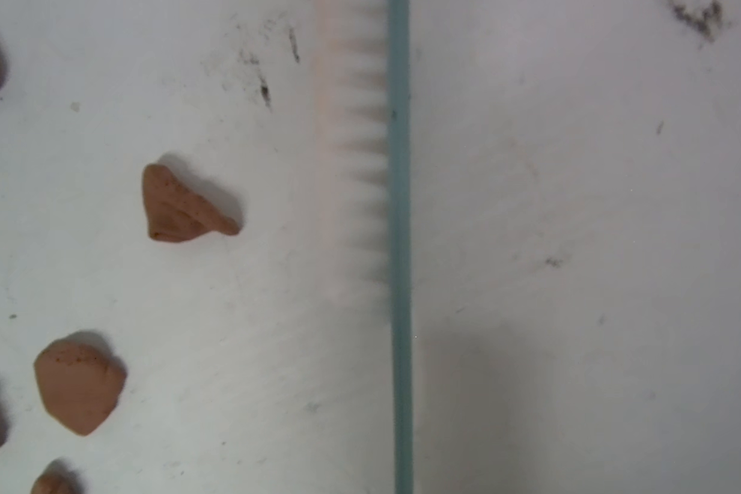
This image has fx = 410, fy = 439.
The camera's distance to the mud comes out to 0.118 m.
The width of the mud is 0.026 m.
